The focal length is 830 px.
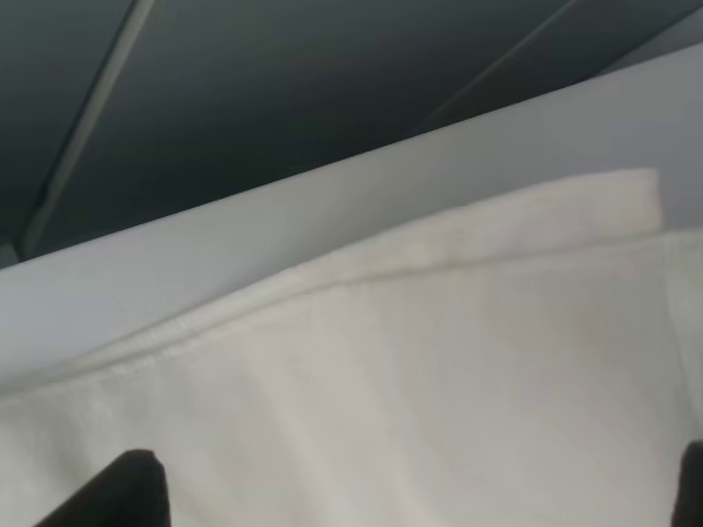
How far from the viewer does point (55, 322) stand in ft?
1.184

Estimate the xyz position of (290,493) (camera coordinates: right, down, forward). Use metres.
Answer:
(-0.028, 0.106, 0.387)

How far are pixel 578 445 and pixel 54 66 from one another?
0.385 m

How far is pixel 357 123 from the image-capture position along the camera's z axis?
32.21 inches

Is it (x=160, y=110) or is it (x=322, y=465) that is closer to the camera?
(x=322, y=465)

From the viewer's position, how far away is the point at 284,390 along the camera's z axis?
40.1 centimetres

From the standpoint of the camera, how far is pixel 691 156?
62.5 centimetres

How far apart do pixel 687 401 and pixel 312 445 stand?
0.919 feet

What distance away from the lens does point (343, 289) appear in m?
0.433

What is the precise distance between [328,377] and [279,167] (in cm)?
48.1

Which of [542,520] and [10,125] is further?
[10,125]

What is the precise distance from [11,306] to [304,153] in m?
0.523

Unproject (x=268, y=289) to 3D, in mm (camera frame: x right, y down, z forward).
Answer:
(-41, 13, 415)

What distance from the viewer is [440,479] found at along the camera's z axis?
43.3 centimetres

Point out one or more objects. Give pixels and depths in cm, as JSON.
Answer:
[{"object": "towel", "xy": [390, 383], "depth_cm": 43.3}]

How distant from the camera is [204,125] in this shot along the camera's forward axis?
27.01 inches

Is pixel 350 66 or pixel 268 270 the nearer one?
pixel 268 270

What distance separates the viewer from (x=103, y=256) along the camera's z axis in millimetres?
380
